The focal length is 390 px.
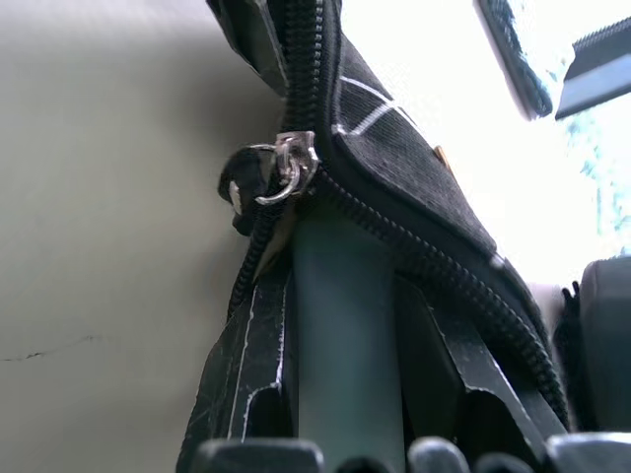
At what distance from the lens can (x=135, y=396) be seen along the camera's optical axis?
94 mm

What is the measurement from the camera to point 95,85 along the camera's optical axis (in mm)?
113

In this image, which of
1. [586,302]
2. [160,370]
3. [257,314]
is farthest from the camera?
[586,302]

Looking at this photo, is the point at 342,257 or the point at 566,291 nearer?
the point at 342,257

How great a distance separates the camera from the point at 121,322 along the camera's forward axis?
9.7 cm

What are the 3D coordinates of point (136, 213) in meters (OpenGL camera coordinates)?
(-0.048, 0.006, -0.108)

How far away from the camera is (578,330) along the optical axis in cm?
32.2

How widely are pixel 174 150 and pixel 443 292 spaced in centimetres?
9.1

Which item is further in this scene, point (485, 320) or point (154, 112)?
point (154, 112)

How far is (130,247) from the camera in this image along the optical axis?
10.4 centimetres

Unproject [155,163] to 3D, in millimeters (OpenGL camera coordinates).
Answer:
(-46, 22, -116)

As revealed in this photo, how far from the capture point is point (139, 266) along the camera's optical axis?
104 millimetres

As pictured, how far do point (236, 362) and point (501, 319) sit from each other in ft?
0.157

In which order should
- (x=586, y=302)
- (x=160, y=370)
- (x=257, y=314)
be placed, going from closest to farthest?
(x=257, y=314), (x=160, y=370), (x=586, y=302)

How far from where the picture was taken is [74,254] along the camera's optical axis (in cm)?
9.4

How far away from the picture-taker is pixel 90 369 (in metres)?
0.090

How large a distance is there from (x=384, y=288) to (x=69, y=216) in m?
0.079

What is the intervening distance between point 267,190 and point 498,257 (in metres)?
0.048

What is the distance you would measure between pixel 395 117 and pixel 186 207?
66mm

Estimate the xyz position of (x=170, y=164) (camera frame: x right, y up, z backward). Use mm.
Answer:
(-43, 22, -119)

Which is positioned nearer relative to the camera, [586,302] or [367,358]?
[367,358]

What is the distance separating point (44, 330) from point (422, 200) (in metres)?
0.086

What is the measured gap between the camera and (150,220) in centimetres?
11.0
